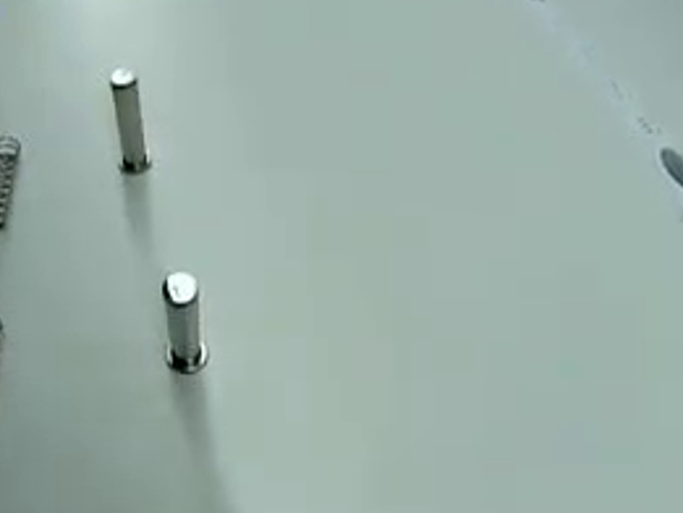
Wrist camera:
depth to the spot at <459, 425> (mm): 224
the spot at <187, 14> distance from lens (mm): 339
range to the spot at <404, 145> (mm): 306
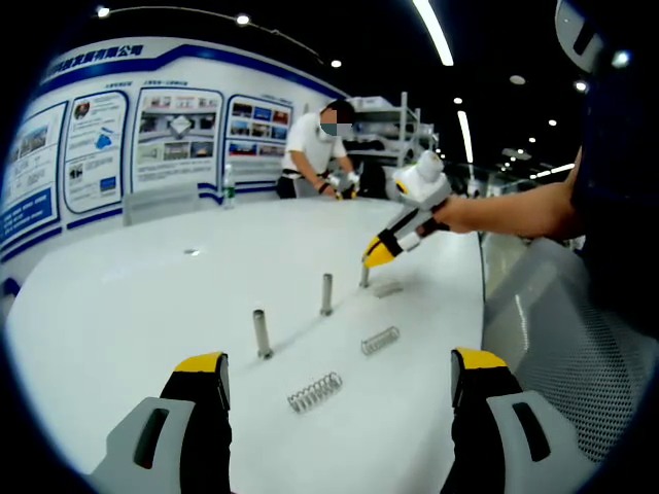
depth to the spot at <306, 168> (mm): 1348
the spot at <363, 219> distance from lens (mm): 903
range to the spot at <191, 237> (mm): 547
